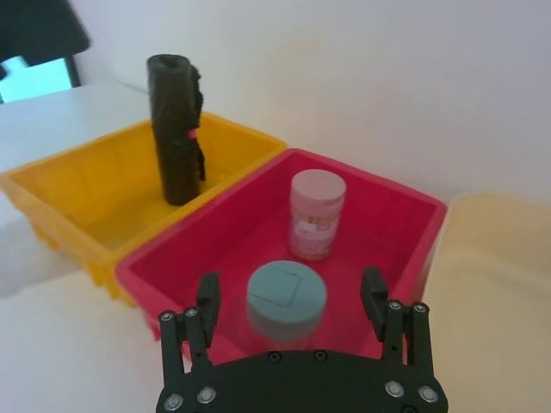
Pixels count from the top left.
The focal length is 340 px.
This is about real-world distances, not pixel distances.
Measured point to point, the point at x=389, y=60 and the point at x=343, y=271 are 23 cm apart.
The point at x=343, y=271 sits 33 cm from the camera.
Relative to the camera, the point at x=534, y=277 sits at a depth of 33 cm.
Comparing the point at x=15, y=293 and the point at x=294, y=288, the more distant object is the point at x=15, y=293.
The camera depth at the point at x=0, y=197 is 39 cm.
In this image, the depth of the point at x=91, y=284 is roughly 31 cm.
